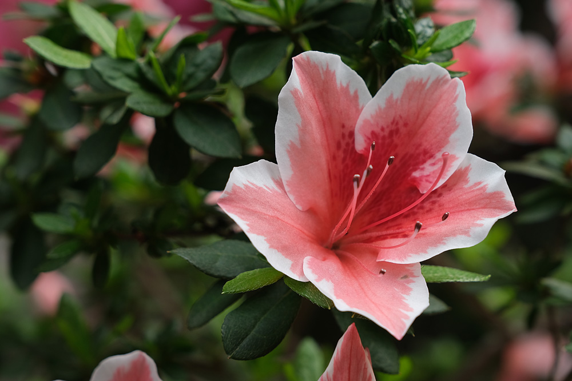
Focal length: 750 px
<question>Depth reading at the curved stamen at <416, 202>?</question>
<answer>17.7 centimetres from the camera.</answer>
